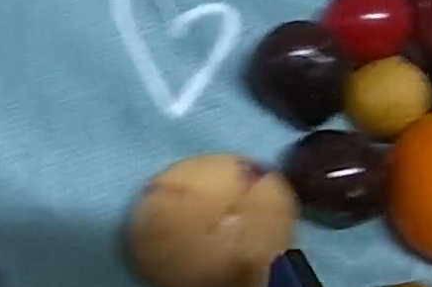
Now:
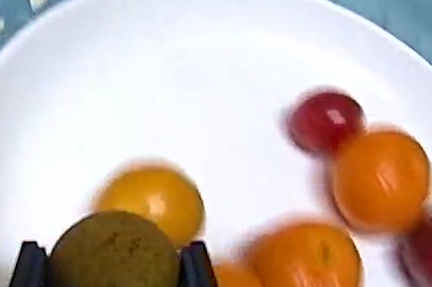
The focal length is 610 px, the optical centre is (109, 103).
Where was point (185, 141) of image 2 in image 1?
out of view
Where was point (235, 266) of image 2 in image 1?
out of view
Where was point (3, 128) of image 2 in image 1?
out of view
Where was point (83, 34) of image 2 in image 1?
out of view
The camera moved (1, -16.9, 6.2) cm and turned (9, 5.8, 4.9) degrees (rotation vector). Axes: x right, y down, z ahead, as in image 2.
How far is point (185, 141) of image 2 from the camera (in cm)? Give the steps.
Match in image 1: out of view, so can't triangulate
Depth: about 25.8 cm
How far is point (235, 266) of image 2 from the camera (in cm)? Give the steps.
Match in image 1: out of view, so can't triangulate
Depth: about 19.3 cm
